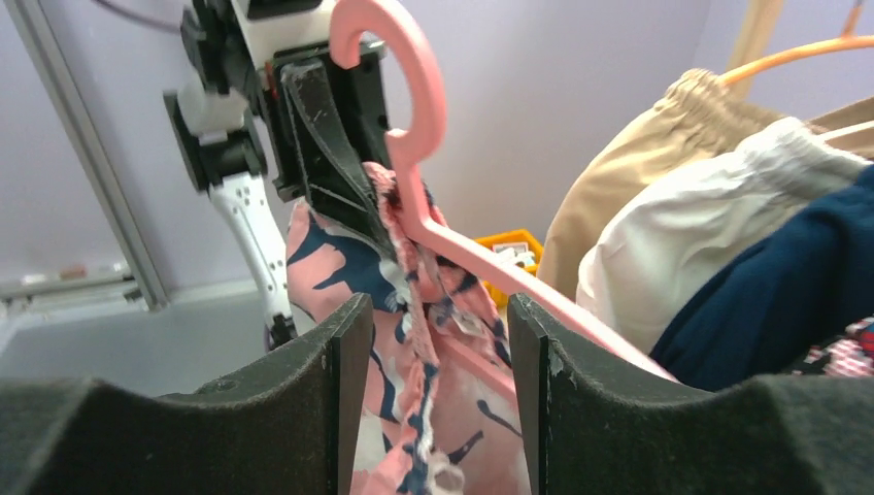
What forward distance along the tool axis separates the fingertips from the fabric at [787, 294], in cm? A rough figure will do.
Close to 4 cm.
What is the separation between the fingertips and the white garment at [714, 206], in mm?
About 198 mm.
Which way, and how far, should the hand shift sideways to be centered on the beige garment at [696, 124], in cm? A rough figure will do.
18 cm to the right.
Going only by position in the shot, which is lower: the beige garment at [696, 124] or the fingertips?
In the shot, the fingertips appear lower than the beige garment at [696, 124].
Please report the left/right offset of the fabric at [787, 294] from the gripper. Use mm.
Should be 169 mm to the right.
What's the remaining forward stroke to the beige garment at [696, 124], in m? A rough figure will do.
0.18 m forward.
